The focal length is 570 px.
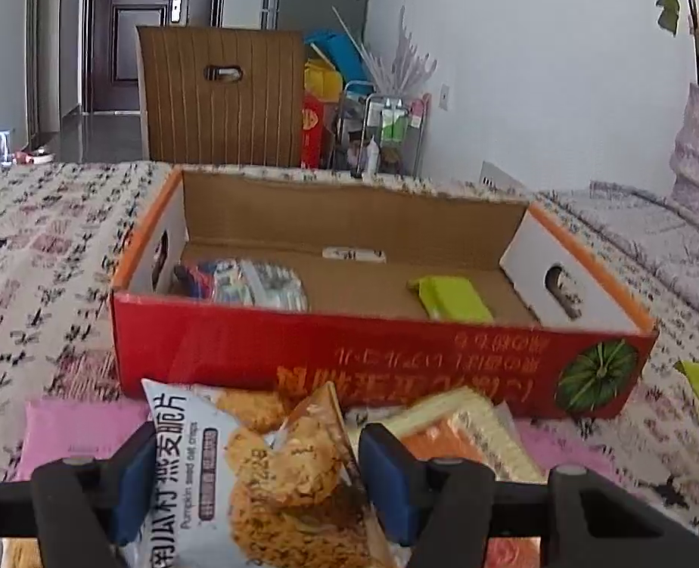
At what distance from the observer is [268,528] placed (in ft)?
0.377

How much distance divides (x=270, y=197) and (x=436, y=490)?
1.319 ft

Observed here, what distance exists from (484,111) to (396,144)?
0.442 metres

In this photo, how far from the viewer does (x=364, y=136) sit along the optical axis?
6.947ft

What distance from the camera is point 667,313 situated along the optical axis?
1.699 ft

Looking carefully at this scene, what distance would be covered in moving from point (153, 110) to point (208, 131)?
0.429ft

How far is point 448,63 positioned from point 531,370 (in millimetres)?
1832

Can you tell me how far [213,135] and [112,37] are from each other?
3633mm

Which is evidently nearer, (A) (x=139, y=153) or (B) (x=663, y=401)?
(B) (x=663, y=401)

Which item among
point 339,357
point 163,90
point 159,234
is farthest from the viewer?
point 163,90

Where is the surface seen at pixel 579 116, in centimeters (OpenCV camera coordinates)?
(55.8, -39.6, 123.7)

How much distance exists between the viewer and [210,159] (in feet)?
3.927

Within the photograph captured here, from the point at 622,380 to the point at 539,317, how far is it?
0.426 ft

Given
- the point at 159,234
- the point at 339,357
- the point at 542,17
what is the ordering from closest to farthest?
the point at 339,357, the point at 159,234, the point at 542,17

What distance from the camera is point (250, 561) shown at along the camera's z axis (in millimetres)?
112

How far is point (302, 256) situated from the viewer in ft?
1.625

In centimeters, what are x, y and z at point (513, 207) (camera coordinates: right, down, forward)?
(15.2, -7.0, 50.6)

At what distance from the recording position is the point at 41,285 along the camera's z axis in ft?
1.267

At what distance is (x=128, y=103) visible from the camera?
421.8cm

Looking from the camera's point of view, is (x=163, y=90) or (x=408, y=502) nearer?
(x=408, y=502)

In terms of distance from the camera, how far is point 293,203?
0.482 meters

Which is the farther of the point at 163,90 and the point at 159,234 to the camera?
the point at 163,90

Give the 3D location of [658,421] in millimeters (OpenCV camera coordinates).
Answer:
(222, 94, 350)
